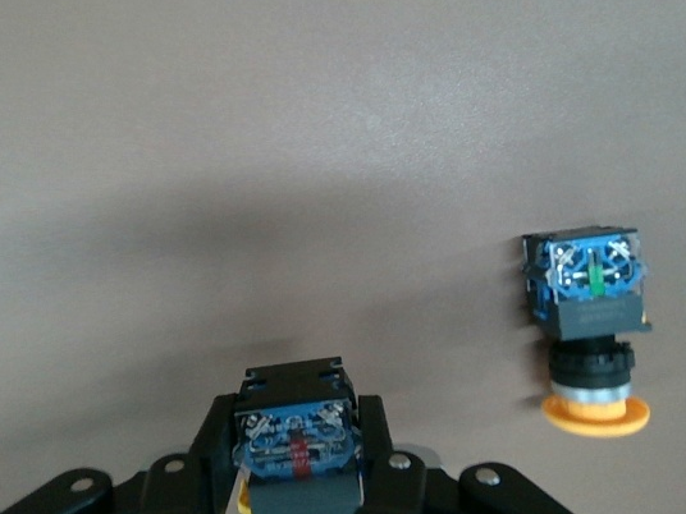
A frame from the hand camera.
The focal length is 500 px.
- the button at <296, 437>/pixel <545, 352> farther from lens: pixel <545, 352>
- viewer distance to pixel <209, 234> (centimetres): 20.2
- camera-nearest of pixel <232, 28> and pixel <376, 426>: pixel <376, 426>
